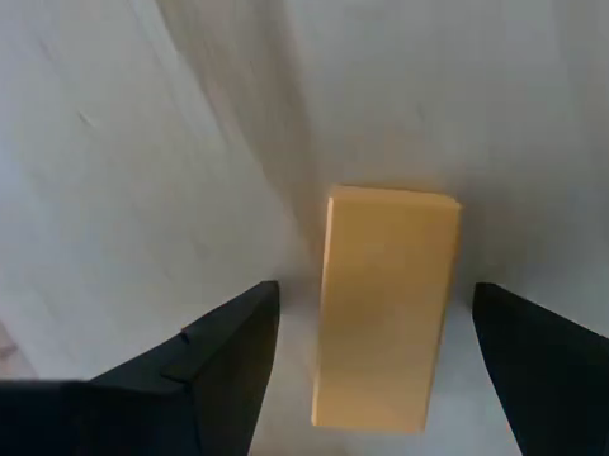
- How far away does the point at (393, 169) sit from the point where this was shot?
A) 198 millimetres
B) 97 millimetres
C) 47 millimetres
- B
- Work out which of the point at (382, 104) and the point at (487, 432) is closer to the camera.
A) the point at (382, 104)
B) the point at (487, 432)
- A
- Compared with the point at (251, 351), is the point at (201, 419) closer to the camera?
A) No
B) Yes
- B
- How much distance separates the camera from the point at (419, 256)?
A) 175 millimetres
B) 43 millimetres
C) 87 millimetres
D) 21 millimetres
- C
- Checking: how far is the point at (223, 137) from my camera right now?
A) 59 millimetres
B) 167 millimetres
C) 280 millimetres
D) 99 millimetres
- D
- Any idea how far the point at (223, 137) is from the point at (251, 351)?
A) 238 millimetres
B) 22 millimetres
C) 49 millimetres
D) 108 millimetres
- C
